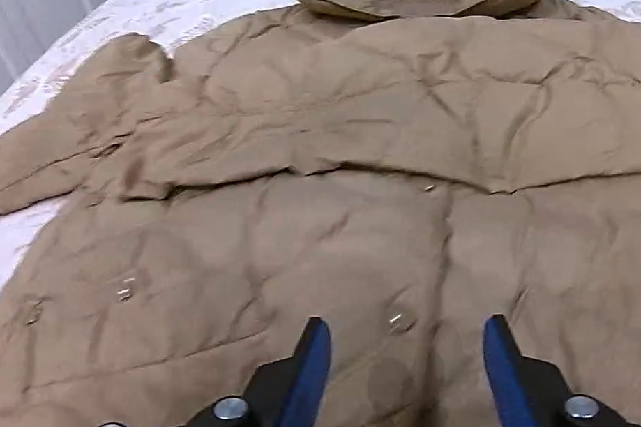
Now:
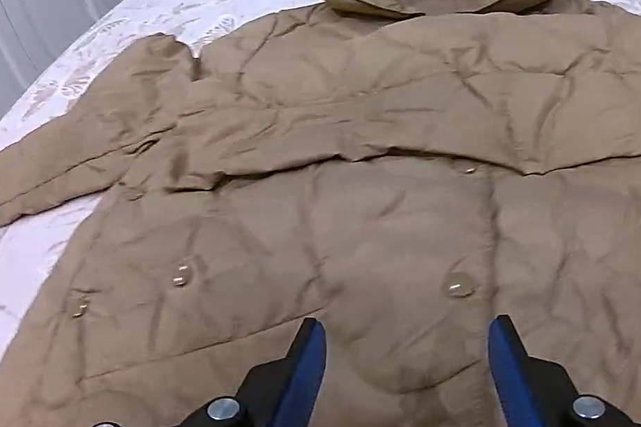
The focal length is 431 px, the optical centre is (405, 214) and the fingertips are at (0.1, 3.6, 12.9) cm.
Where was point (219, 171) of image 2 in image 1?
[171, 180]
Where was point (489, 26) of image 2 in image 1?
[465, 30]
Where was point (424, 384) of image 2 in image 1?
[353, 423]
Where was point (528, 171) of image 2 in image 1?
[493, 189]
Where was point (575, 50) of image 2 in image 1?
[555, 57]
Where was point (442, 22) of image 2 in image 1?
[415, 26]
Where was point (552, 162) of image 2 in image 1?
[521, 180]
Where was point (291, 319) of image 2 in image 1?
[228, 341]
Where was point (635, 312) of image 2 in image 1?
[597, 355]
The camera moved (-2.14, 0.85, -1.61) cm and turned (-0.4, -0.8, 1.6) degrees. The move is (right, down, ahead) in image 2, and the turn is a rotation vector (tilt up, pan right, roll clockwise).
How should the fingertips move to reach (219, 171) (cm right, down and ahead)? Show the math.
Match in image 1: (171, 180)
Lens distortion: too large to triangulate
Estimated depth ≈ 25.2 cm
Right of the camera ≈ -11.7 cm
Down from the camera ≈ -2.7 cm
From the fingertips = (right, down, depth) − fingertips = (-11.7, -2.7, 25.2) − (0.1, 3.6, 12.9) = (-11.8, -6.3, 12.3) cm
Is that point where the fingertips would close? no
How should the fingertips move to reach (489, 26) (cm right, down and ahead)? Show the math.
Match in image 1: (465, 30)
Lens distortion: too large to triangulate
Estimated depth ≈ 29.4 cm
Right of the camera ≈ 6.3 cm
Down from the camera ≈ -13.9 cm
From the fingertips = (right, down, depth) − fingertips = (6.3, -13.9, 29.4) − (0.1, 3.6, 12.9) = (6.2, -17.5, 16.5) cm
Is that point where the fingertips would close? no
